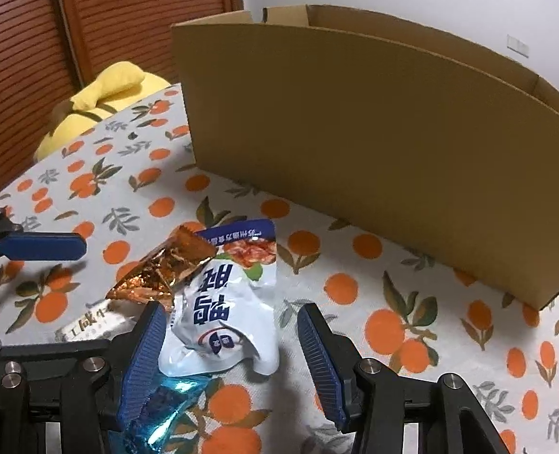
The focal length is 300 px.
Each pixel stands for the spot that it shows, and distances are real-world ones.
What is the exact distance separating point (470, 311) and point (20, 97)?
89.2cm

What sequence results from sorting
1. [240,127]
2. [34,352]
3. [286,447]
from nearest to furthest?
[34,352] → [286,447] → [240,127]

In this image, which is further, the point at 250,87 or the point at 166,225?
the point at 166,225

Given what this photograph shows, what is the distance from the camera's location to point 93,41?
557 mm

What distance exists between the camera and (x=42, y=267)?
0.159 metres

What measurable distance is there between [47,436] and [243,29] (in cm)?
24.2

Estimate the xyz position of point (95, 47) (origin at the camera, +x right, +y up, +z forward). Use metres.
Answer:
(-0.472, 0.498, 0.571)

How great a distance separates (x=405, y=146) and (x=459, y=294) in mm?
100

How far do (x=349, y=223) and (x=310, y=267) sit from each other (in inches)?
1.88

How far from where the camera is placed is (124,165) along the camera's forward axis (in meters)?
0.244

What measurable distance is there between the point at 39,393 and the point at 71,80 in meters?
0.850

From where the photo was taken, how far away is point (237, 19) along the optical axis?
0.656 ft

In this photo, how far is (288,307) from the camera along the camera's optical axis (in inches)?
6.11

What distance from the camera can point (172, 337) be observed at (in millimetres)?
132

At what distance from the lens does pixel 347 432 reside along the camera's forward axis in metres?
0.067

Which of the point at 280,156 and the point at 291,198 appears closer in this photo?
the point at 280,156

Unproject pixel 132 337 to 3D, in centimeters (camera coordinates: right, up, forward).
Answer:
(-4.9, -3.8, 8.6)

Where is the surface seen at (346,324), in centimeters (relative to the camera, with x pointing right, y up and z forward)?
(3.7, -5.1, 14.9)

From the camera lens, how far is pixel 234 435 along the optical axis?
106mm

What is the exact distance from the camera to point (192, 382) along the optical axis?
4.62 inches

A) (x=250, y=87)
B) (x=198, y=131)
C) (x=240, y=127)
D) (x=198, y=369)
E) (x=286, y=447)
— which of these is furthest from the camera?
(x=198, y=131)

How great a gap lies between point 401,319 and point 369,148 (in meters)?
0.095

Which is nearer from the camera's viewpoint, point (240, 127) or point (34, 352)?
point (34, 352)
